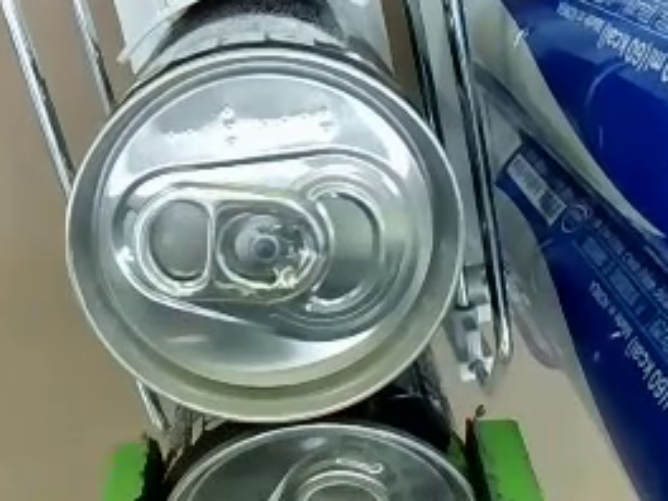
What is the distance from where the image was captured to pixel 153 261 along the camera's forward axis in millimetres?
115

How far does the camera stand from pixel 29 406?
0.877 ft

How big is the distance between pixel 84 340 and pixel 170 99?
6.44 inches

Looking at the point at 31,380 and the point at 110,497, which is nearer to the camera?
the point at 110,497

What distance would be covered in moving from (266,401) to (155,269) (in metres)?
0.023

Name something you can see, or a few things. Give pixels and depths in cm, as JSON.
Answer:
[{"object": "silver-topped can", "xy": [266, 234], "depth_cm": 11.4}]

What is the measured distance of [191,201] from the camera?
0.373 feet

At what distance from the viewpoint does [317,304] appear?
0.383 ft

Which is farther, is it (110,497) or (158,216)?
(110,497)

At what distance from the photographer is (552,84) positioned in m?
0.153

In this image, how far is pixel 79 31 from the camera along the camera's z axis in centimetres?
22.5

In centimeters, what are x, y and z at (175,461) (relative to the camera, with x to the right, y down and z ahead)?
(-2.3, 3.2, 13.4)

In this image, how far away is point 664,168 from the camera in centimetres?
10.9

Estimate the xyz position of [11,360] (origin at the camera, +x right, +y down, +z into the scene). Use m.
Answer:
(-0.096, 0.033, 0.261)

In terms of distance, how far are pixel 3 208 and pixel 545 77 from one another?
0.155 m

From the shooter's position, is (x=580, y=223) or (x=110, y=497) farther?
(x=580, y=223)

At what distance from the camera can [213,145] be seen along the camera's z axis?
11.3cm
